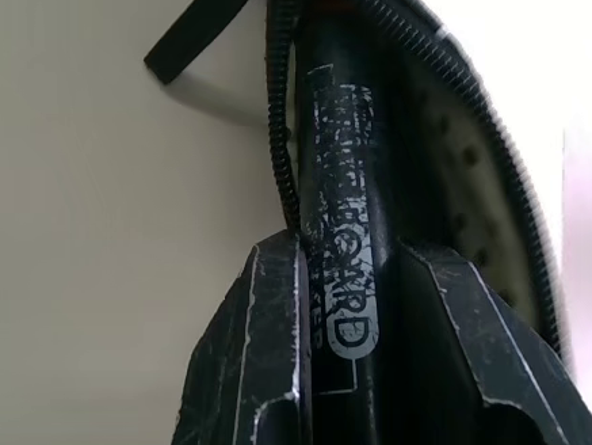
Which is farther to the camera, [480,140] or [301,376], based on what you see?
[480,140]

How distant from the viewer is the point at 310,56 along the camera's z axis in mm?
106

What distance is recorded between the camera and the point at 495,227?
106mm

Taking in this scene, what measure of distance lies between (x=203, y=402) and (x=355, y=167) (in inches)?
1.93

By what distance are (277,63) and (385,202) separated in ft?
0.119

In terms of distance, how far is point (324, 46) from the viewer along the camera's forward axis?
4.12 inches

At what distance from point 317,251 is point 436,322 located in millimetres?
25

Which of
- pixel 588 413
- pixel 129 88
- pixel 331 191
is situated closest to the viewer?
pixel 588 413

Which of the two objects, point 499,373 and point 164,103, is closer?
point 499,373

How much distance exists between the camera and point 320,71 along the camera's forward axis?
4.10 inches

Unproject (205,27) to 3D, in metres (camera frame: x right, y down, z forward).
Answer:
(-0.021, -0.045, 0.120)

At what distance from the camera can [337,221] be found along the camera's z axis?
89 millimetres

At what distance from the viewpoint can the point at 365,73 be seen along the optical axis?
10.3 cm

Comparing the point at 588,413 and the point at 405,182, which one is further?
the point at 405,182

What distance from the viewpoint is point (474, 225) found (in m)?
0.108

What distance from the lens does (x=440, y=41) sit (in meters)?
0.095

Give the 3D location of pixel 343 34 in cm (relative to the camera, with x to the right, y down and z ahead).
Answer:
(0.9, -3.8, 10.5)

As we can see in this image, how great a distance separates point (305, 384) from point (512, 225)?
0.063 m

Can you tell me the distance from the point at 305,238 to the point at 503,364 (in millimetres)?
40

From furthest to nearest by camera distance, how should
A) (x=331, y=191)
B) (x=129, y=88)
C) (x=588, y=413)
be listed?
1. (x=129, y=88)
2. (x=331, y=191)
3. (x=588, y=413)

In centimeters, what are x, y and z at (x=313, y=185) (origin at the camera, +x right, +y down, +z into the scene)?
(0.3, -0.7, 9.6)

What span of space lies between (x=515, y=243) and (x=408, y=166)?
26 mm

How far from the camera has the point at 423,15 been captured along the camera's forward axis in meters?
0.092
